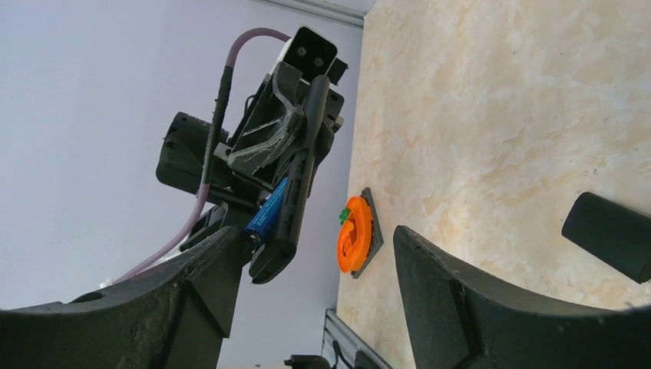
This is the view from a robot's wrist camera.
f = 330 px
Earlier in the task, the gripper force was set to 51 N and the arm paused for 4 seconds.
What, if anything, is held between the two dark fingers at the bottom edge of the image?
Nothing visible.
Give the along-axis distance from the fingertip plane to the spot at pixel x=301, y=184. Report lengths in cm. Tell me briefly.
Roughly 2 cm.
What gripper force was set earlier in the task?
51 N.
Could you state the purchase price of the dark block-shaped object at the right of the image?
The price of that object cannot be determined from the photograph.
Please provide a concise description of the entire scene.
The photograph shows a pale, mottled tabletop beside a plain, light-coloured wall. A black mechanical assembly with a cable and a blue part extends from the left, while an orange item with a green detail and a dark block-shaped object are visible on the right side of the assembly. Dark gripper fingers occupy the lower corners.
